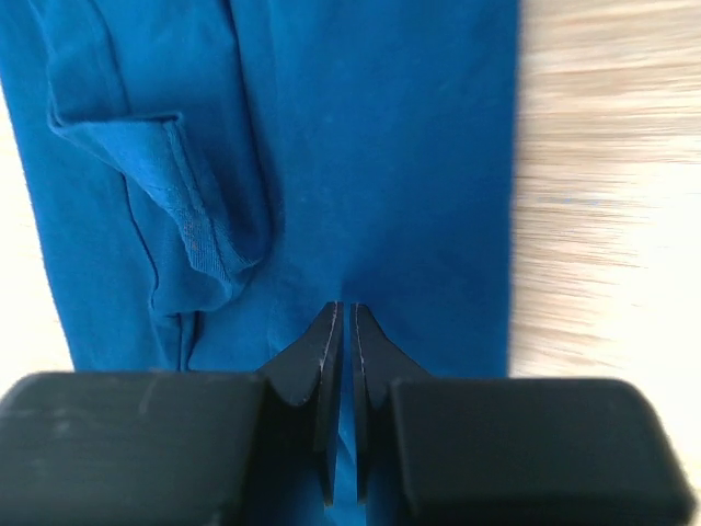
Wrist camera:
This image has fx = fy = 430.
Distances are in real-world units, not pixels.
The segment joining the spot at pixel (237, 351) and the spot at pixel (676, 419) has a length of 15.4 cm.
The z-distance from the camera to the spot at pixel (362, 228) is 14.2 cm.
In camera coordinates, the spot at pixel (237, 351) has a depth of 18.0 cm.
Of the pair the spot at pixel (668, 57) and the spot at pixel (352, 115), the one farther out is the spot at pixel (352, 115).
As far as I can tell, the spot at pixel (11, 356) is 29.4 cm from the camera.
